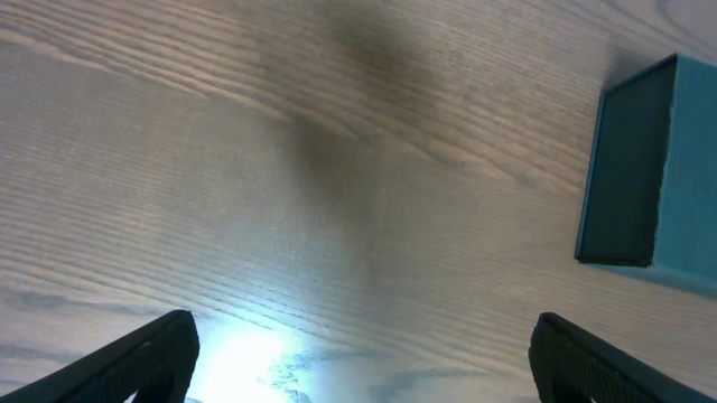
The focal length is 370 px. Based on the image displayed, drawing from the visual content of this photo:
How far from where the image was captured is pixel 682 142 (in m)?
0.29

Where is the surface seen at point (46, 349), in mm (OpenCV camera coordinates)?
(-248, 116, 284)

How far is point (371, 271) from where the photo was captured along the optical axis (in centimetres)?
32.8

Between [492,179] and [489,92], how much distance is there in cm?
8.9

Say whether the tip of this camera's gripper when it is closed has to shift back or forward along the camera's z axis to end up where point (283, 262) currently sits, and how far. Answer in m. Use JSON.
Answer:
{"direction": "forward", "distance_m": 0.222}

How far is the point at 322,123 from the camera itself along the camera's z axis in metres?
0.34

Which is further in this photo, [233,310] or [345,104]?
[345,104]

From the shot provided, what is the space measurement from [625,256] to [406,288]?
0.616 feet

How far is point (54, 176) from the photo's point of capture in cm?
29.8

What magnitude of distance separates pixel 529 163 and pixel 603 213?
0.08 metres

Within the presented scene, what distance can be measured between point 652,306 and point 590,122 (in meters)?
0.20

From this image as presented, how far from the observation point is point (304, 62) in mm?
340

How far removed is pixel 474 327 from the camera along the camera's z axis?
0.34 m

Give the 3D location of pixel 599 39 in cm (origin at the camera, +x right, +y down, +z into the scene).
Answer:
(25.9, -17.7, 39.1)

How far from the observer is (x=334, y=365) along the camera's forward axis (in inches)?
12.39

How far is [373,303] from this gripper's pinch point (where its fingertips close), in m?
0.24

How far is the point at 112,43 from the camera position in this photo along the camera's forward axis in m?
0.32

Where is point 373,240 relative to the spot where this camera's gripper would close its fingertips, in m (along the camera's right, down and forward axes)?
(0.012, 0.000, 0.236)

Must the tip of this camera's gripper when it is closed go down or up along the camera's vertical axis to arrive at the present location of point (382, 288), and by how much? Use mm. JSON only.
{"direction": "down", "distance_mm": 43}

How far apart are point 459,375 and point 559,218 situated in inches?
7.11

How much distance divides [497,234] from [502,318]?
79 mm

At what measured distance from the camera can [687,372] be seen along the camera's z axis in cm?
36.3

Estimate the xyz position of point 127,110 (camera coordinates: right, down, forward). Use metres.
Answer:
(-0.203, -0.080, 0.312)

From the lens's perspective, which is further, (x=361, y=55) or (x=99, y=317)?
(x=361, y=55)
